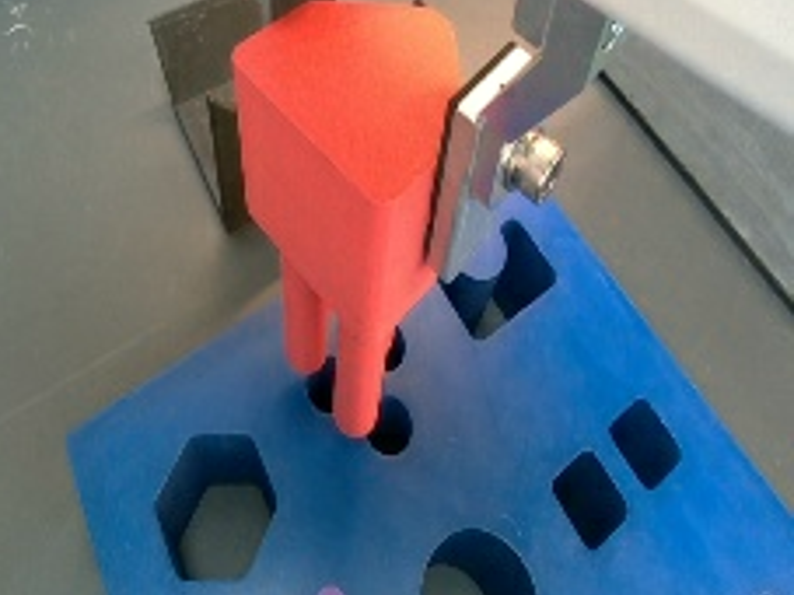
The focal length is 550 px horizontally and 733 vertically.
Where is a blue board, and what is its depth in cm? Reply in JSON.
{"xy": [617, 540], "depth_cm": 20.1}
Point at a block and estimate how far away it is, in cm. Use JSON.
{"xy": [341, 106], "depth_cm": 12.5}
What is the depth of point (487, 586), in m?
0.23
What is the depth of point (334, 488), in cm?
20.3
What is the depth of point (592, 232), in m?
0.32
